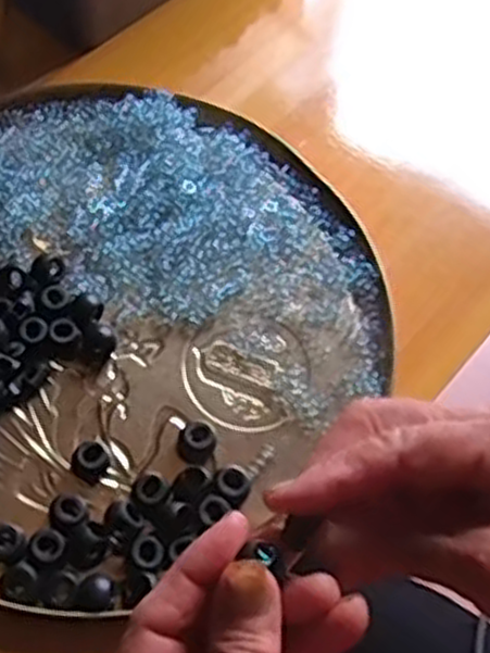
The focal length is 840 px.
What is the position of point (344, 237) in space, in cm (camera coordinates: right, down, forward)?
(5.3, -4.9, 46.7)

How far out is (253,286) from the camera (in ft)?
1.48

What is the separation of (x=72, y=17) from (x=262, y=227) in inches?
7.11

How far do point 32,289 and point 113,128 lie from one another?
0.383ft

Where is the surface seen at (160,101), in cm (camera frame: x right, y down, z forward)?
(-5.0, -13.2, 48.2)

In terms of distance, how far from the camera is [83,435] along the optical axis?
1.315ft

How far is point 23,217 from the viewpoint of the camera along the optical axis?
441 mm

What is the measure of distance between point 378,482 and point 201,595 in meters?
0.07

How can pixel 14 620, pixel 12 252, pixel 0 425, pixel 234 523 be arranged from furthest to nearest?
1. pixel 12 252
2. pixel 0 425
3. pixel 14 620
4. pixel 234 523

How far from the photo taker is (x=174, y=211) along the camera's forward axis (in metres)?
0.45

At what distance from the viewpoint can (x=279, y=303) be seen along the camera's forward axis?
0.45 m

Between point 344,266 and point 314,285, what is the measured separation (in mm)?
21

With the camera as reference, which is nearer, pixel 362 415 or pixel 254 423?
pixel 362 415

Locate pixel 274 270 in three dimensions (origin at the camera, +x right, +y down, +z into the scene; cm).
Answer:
(1.5, -3.1, 45.5)

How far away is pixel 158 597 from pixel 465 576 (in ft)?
0.32

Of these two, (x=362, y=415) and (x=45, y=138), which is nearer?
(x=362, y=415)

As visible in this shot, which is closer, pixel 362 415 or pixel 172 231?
pixel 362 415

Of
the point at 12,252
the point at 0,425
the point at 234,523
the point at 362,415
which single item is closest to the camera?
the point at 234,523

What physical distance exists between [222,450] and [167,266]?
4.04 inches

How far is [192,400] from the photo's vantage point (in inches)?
16.50

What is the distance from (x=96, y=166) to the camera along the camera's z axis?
465 mm

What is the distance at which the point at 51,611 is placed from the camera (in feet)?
1.15

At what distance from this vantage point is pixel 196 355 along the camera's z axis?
431 mm
